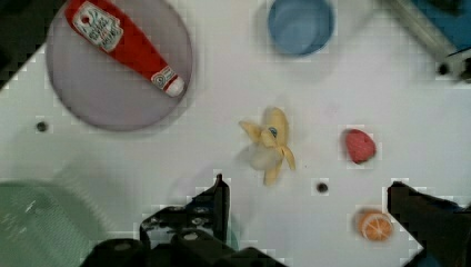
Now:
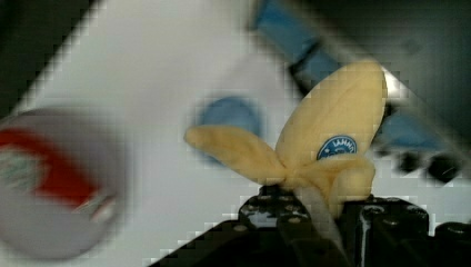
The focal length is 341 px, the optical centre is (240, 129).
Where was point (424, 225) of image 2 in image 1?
on the gripper
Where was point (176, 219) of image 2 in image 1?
out of view
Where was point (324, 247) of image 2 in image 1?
on the gripper
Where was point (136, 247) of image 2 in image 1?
out of view
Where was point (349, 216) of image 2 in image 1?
on the gripper
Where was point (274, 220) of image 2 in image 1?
on the gripper
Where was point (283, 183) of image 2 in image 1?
moved
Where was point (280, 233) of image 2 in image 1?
on the gripper
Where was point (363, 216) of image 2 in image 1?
on the gripper
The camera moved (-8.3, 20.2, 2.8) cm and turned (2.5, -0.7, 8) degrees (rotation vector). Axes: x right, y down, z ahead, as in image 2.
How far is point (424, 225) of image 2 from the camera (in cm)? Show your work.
Match in image 1: it moves with the camera, so can't triangulate
Depth ≈ 11.3 cm
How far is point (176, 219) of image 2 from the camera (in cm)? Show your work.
Match in image 1: out of view, so can't triangulate
Depth ≈ 53.2 cm
